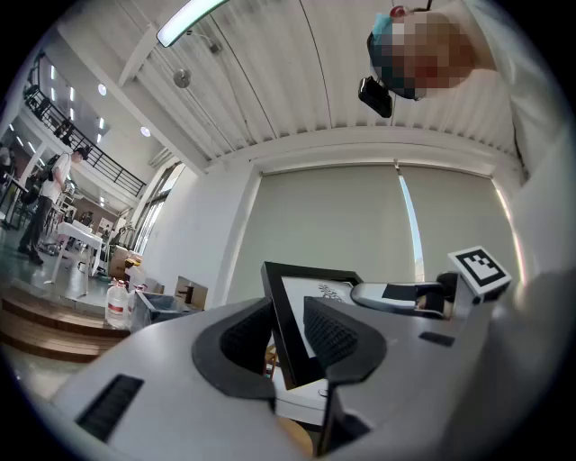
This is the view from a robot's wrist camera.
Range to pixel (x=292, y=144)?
Pixel (x=292, y=144) sits about 1530mm away.

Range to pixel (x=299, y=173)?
Pixel (x=299, y=173) sits about 1699mm away.

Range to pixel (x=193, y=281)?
Pixel (x=193, y=281) sits about 1269mm away.

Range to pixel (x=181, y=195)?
Pixel (x=181, y=195) sits about 2195mm away.

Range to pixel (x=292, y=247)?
Pixel (x=292, y=247) sits about 1303mm away.

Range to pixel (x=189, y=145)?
Pixel (x=189, y=145) sits about 1708mm away.

